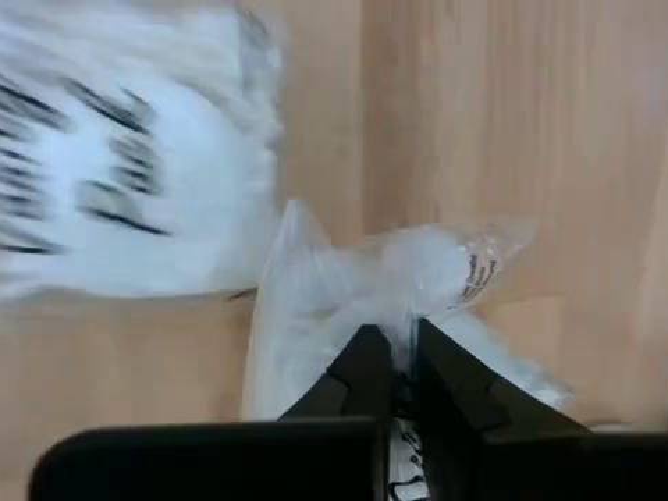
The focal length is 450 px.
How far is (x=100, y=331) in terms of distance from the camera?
0.461 feet

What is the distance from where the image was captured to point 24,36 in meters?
0.106

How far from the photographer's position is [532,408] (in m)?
0.062

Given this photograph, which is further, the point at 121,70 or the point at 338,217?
the point at 338,217

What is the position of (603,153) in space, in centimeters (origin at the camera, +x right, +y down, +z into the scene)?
(11.0, -4.0, 17.8)

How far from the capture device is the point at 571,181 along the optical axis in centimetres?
17.7

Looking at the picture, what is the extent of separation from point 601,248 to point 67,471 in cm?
20.9

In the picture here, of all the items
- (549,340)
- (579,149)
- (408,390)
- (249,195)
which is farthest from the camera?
(549,340)

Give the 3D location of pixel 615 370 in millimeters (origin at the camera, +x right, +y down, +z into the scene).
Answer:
(141, 60, 216)

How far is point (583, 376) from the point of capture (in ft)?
0.688

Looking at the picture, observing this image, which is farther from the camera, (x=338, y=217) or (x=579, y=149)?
(x=579, y=149)

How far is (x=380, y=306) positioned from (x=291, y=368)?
2.9 cm

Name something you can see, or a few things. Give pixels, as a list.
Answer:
- clear wrap (347,333)

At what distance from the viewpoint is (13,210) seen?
0.363ft

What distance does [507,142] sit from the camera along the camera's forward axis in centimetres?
16.4

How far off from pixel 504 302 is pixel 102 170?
0.497 feet

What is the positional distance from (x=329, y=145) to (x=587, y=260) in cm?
12.7

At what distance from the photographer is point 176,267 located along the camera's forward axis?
0.398 feet
